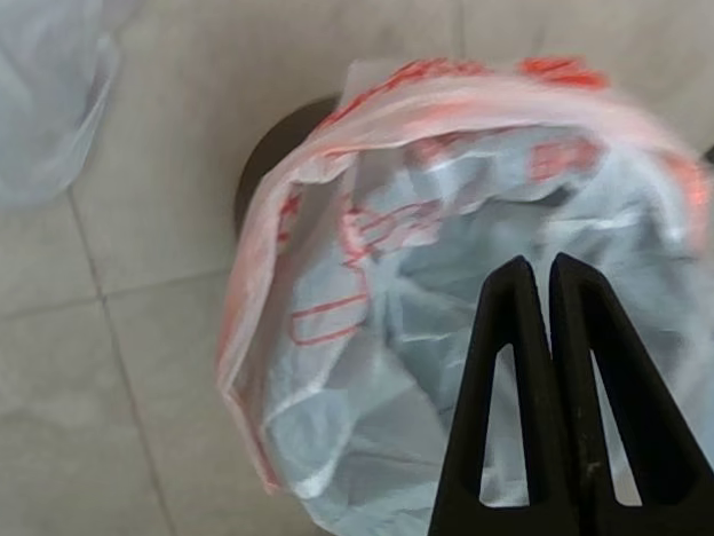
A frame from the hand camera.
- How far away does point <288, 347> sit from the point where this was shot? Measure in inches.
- From the viewpoint of this photo, point <288, 347> is 13.3 inches away.
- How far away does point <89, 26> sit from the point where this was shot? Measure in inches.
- From the viewpoint of this photo, point <89, 26> is 18.2 inches away.
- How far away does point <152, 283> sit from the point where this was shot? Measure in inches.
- From the viewpoint of this photo, point <152, 283> is 23.9 inches away.
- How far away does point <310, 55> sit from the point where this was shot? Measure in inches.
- From the viewpoint of this photo, point <310, 55> is 22.9 inches away.
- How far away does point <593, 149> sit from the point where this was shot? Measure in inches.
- From the viewpoint of this photo, point <593, 149> is 13.4 inches away.
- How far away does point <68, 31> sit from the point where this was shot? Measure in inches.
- From the viewpoint of this photo, point <68, 31> is 17.7 inches away.
